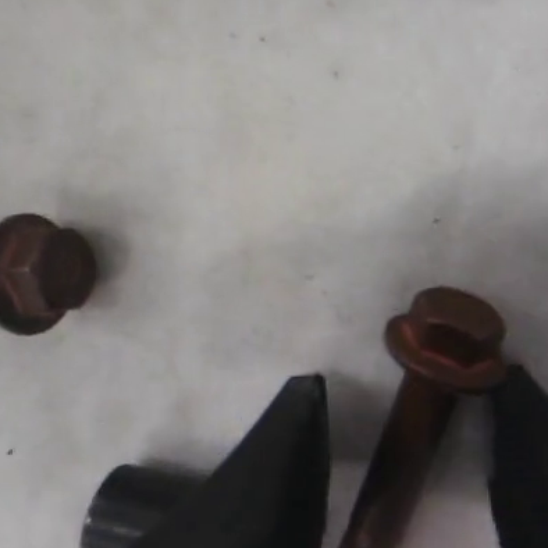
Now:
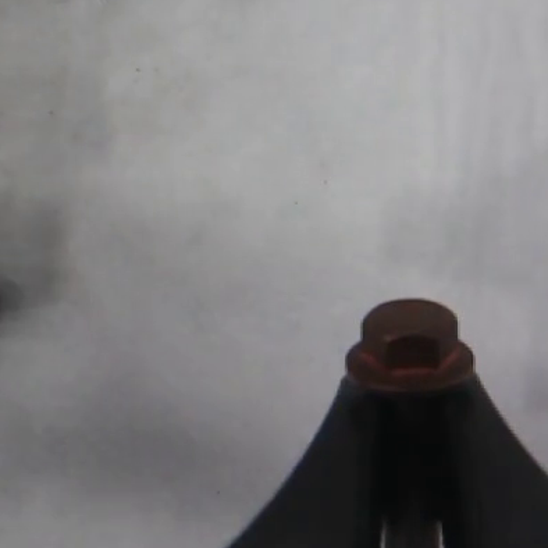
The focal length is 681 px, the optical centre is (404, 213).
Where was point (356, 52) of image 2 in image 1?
out of view
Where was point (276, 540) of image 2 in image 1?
on the gripper
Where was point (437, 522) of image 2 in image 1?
on the gripper
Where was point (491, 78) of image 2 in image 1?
out of view
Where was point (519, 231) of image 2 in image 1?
out of view
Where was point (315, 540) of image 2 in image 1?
on the gripper
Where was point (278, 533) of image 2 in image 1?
on the gripper
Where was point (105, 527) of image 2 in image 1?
out of view
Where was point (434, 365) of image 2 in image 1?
on the gripper
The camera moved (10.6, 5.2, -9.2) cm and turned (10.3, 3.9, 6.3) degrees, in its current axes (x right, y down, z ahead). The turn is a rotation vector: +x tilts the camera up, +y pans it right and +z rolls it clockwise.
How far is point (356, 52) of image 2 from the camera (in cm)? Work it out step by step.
In image 1: out of view, so can't triangulate
Estimated depth ≈ 19.9 cm
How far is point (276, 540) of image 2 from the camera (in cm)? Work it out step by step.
In image 1: it moves with the camera, so can't triangulate
Estimated depth ≈ 7.2 cm
